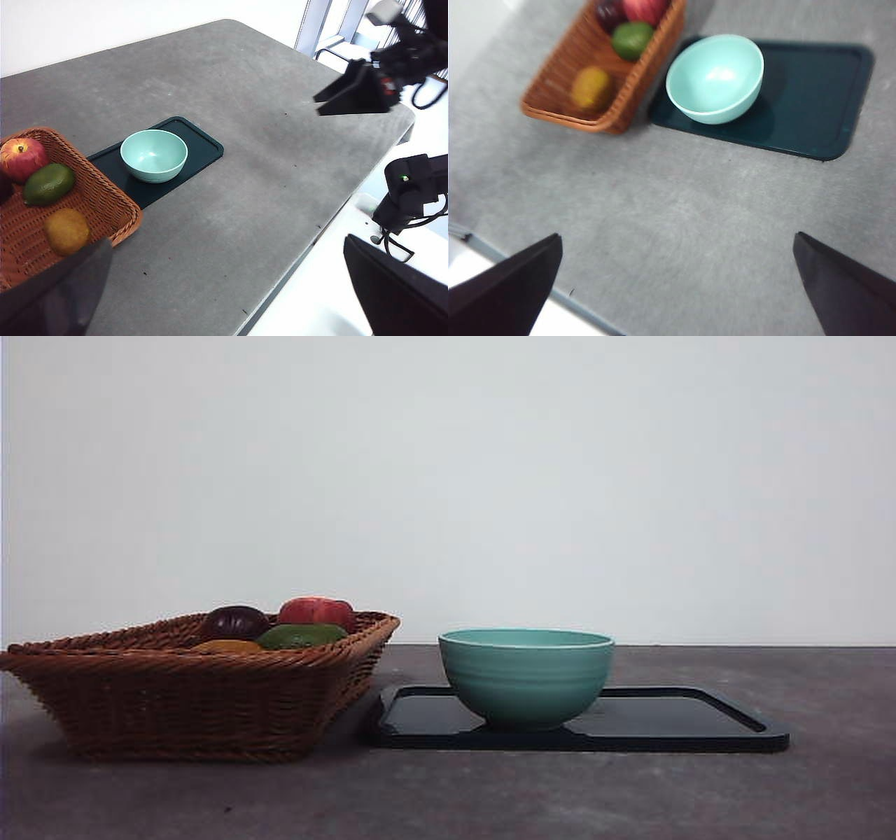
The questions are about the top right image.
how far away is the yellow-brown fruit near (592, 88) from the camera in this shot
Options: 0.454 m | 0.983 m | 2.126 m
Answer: 0.454 m
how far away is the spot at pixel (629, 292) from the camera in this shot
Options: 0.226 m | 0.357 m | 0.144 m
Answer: 0.357 m
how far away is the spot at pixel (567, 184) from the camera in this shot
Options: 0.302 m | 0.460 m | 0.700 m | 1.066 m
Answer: 0.460 m
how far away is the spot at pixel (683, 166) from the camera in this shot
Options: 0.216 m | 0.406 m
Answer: 0.406 m
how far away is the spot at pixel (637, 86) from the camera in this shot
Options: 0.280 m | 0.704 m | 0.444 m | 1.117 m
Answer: 0.444 m
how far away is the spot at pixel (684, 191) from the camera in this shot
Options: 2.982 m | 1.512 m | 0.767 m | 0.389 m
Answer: 0.389 m
